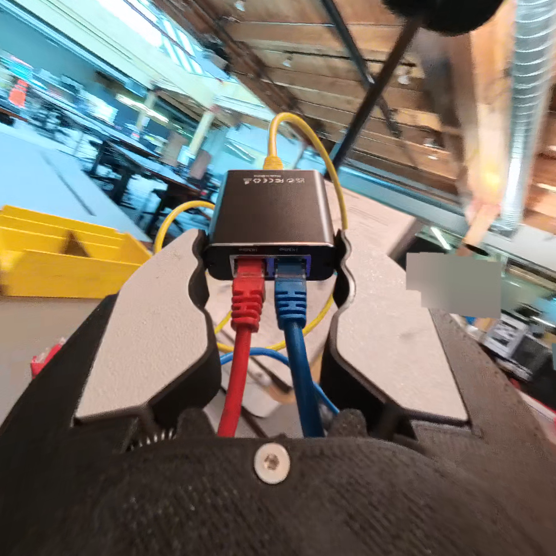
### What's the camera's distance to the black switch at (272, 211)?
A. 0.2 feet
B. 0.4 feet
B

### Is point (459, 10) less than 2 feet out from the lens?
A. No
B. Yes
A

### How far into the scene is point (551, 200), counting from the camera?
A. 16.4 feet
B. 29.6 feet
A

